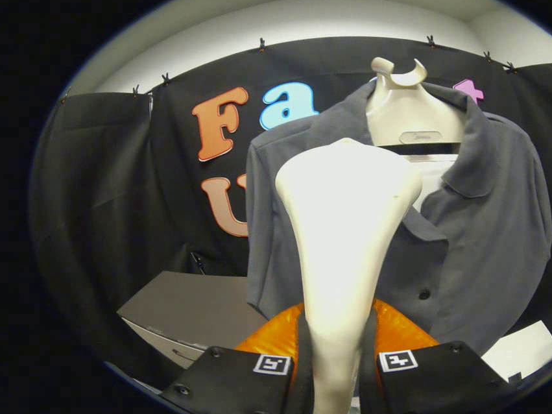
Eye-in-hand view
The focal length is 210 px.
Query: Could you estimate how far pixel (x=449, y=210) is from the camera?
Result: 15.8 centimetres
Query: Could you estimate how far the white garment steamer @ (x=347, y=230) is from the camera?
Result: 10.2 centimetres
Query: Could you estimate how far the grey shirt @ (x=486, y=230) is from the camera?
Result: 13.9 centimetres
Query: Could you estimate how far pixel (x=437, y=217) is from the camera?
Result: 16.2 centimetres
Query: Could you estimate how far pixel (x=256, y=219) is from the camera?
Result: 22.9 centimetres
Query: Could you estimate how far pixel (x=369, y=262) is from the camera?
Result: 9.9 centimetres
